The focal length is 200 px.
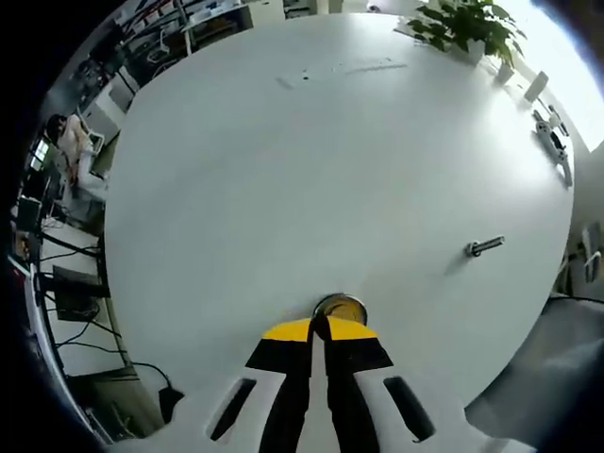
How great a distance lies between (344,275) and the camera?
0.19 metres

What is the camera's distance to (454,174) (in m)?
0.22

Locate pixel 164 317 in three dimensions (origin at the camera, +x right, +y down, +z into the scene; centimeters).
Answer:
(-19.5, 11.3, 18.6)

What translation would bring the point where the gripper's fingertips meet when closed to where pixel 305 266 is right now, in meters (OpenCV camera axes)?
(-0.007, -0.014, 0.074)

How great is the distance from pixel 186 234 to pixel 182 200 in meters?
0.05

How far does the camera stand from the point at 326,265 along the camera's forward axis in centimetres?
19.8

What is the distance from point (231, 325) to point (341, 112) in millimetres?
310

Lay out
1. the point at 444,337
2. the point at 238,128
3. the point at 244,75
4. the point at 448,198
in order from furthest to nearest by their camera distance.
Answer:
the point at 244,75 → the point at 238,128 → the point at 448,198 → the point at 444,337

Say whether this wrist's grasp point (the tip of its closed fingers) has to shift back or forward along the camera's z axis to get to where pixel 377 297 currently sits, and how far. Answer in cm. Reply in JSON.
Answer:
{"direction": "forward", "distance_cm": 6.2}

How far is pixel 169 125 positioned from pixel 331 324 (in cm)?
44.1

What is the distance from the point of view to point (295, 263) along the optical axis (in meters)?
0.20

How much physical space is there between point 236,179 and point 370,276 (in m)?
0.19

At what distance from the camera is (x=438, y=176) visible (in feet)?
0.72

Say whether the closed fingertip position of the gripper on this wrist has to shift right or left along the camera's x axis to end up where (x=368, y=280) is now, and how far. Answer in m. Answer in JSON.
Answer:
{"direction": "right", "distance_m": 0.056}

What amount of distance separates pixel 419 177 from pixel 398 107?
0.14 meters

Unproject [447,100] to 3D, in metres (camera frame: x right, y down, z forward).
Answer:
(0.264, -0.258, 0.267)

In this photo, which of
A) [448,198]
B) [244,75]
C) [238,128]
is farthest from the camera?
[244,75]

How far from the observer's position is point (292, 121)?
0.25 meters

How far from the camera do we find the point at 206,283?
19.7 centimetres

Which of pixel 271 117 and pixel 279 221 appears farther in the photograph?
pixel 271 117

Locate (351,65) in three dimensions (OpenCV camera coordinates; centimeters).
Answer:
(7.4, -33.5, 29.8)

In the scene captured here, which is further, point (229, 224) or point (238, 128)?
point (238, 128)

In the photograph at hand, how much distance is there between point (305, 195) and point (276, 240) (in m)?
0.06

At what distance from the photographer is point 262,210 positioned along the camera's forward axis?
217mm

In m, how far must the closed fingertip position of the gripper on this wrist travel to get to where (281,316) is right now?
0.08

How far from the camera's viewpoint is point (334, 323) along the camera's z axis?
0.10 metres
